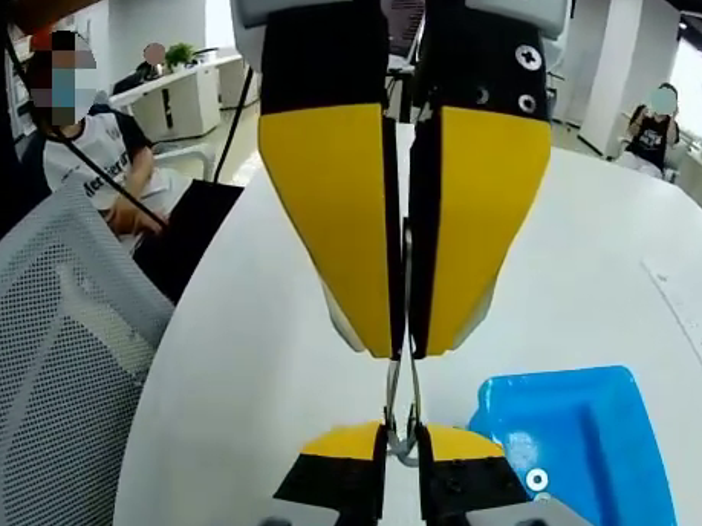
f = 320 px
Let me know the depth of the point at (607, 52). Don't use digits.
Two hundred forty-one centimetres
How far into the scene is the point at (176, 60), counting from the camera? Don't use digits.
Two hundred sixty-nine centimetres
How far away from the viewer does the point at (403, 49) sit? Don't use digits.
Seventy centimetres
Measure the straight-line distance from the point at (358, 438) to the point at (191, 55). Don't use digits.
Four hundred seventeen centimetres
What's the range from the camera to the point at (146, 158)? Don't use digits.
Seventy-five centimetres
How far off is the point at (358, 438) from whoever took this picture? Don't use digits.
Nine centimetres
